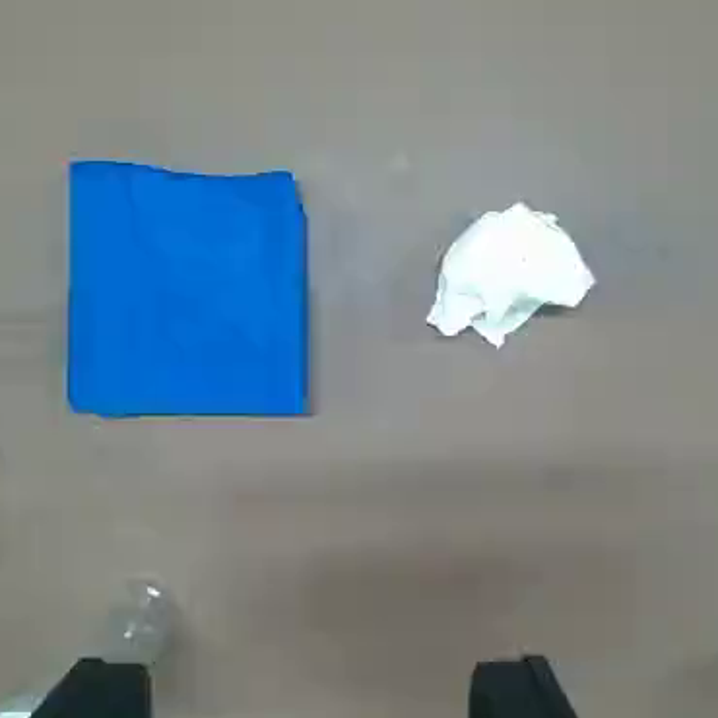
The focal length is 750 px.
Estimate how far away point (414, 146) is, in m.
0.579
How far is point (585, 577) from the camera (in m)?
0.622
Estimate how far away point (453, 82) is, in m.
0.572
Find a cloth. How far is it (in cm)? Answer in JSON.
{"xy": [187, 262], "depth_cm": 56.5}
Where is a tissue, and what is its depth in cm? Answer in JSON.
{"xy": [515, 264], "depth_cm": 55.2}
